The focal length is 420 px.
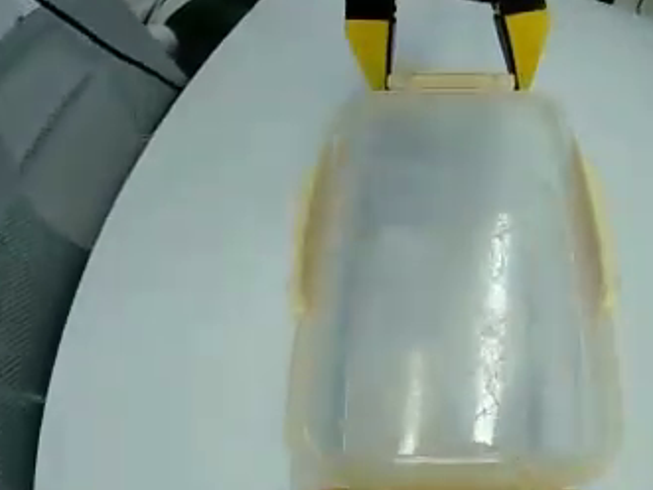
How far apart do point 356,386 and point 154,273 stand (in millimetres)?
164

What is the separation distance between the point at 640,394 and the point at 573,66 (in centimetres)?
32.0

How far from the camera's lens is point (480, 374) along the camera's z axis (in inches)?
6.77

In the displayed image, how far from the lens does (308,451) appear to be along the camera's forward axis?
0.189 m

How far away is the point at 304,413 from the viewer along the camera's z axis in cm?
19.6

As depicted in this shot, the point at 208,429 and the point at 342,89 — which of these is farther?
the point at 342,89

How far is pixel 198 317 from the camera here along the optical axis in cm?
24.5

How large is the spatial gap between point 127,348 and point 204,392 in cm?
6.7

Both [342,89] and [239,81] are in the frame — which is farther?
[239,81]

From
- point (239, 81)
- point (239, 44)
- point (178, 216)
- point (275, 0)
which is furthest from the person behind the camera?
point (275, 0)

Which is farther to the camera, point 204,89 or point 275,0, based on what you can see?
point 275,0

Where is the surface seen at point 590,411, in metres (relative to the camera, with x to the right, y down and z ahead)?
(0.136, 0.088, 0.173)

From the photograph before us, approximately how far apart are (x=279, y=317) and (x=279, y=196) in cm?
8.7

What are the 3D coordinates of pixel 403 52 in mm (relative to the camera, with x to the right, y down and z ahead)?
(62, -184, 360)

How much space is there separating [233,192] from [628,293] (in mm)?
274

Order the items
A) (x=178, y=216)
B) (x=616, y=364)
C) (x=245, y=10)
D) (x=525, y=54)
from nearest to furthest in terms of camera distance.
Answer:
(x=525, y=54), (x=616, y=364), (x=178, y=216), (x=245, y=10)

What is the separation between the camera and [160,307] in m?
0.254

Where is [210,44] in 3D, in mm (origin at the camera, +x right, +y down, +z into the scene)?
(-244, -377, 710)

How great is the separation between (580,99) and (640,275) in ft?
0.593

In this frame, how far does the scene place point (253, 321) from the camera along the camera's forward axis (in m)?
0.238

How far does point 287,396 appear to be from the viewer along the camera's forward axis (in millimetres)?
211

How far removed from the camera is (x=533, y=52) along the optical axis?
161 millimetres

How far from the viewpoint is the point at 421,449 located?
0.524ft
